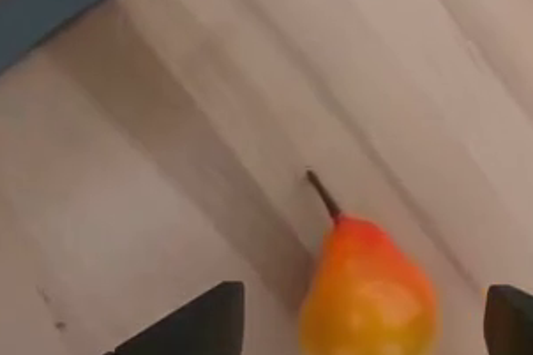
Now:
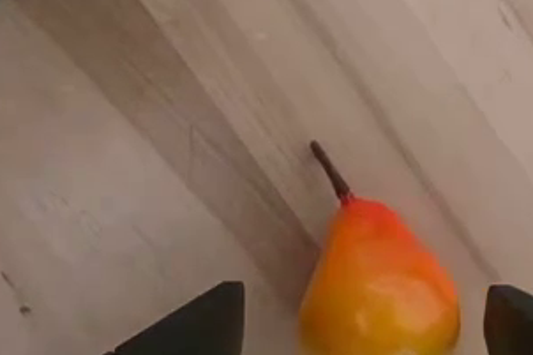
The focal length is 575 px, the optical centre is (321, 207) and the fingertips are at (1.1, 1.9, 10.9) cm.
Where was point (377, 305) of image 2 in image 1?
[368, 309]
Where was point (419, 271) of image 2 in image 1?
[403, 278]
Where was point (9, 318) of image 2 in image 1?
[45, 332]
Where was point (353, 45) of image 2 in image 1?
[342, 85]
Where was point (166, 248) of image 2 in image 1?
[182, 265]
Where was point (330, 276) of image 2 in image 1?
[326, 285]
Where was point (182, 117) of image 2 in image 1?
[194, 151]
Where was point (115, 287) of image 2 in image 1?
[138, 300]
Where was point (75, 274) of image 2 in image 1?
[103, 291]
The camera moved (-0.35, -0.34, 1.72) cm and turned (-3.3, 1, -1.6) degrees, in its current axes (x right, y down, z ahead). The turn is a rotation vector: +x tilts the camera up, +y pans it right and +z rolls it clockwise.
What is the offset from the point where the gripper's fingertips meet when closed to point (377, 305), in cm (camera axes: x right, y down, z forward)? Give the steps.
Match in image 1: (368, 309)
Lens distortion: small
Without the rotation = (368, 309) rotated by (3.3, -1, 1.6) degrees = (355, 276)
Disparity in y = 276 - 305 = -29 px
Pixels from centre = 276 - 207 = 69 px
Depth = (focal length * move down - pixels from centre * move ahead) / disparity = (575 * (-0.34) - 69 * 1.72) / (-29) = (-195.5 - 118.68) / (-29) = -314.18 / (-29) = 10.8 cm
Right of the camera = (x - centre x) * depth / focal length = (377 - 321) * 10.8 / 575 = 1.1 cm
Down from the camera = (y - centre y) * depth / focal length = (305 - 207) * 10.8 / 575 = 1.8 cm
From the fingertips = (right, down, depth) - fingertips = (1.1, 1.8, 10.8) - (1.1, 1.9, 10.9) = (0.0, -0.1, -0.1) cm
Between the fingers? yes
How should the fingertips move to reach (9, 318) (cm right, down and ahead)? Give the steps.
Match in image 1: (45, 332)
Lens distortion: small
Without the rotation = (45, 332) rotated by (3.3, -1, 1.6) degrees = (33, 291)
Disparity in y = 291 - 318 = -27 px
Pixels from centre = 291 - 207 = 84 px
Depth = (focal length * move down - pixels from centre * move ahead) / disparity = (575 * (-0.34) - 84 * 1.72) / (-27) = (-195.5 - 144.48) / (-27) = -339.98 / (-27) = 12.6 cm
Right of the camera = (x - centre x) * depth / focal length = (9 - 321) * 12.6 / 575 = -6.8 cm
Down from the camera = (y - centre y) * depth / focal length = (318 - 207) * 12.6 / 575 = 2.4 cm
From the fingertips = (right, down, depth) - fingertips = (-6.8, 2.4, 12.6) - (1.1, 1.9, 10.9) = (-7.9, 0.5, 1.7) cm
Between the fingers? no
